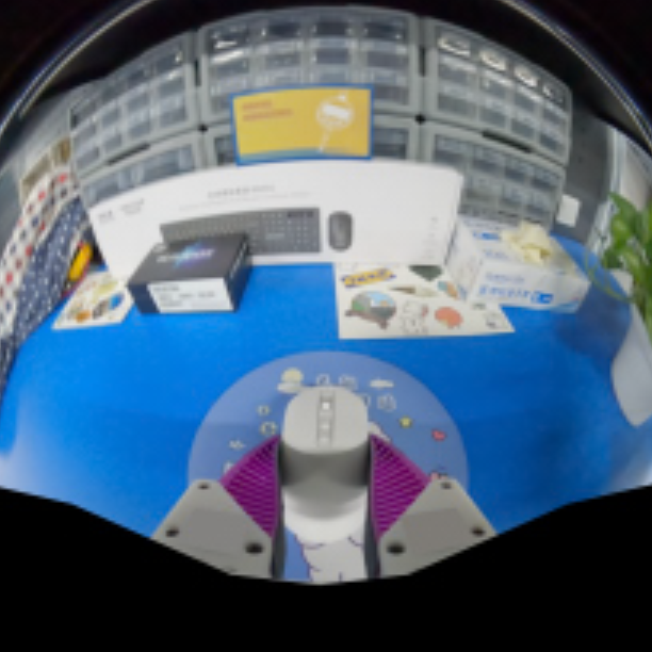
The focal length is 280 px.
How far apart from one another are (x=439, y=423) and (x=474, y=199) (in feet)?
1.087

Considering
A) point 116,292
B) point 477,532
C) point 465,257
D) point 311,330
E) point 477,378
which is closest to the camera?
point 477,532

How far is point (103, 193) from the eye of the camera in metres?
0.318

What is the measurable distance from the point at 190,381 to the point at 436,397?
22.8 cm

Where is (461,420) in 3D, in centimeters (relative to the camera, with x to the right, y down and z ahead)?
(11.7, 8.0, 21.0)

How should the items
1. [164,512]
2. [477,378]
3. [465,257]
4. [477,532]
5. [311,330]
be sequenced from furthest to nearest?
[465,257] > [311,330] > [477,378] > [164,512] > [477,532]

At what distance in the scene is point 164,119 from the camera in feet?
0.839

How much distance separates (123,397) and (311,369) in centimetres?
20.1

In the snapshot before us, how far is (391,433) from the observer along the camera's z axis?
20.3 cm

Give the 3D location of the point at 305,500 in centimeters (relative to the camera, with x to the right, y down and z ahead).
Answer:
(-1.1, 9.4, 13.0)

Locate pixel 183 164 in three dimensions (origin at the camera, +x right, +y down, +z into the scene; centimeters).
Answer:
(-20.1, -23.2, 31.1)

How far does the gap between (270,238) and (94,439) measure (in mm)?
316

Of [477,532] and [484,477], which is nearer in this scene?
[477,532]

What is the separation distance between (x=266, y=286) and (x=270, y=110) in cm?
21.2

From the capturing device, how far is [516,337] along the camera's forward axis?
0.272 m

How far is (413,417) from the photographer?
211 millimetres

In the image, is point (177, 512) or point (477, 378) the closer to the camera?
point (177, 512)

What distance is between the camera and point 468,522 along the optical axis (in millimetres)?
66

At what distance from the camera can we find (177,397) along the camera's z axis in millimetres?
229

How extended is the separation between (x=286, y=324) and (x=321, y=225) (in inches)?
5.13

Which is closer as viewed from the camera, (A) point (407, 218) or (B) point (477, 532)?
(B) point (477, 532)

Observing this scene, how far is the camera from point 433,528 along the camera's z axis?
0.222 ft

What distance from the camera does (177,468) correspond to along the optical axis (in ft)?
0.598
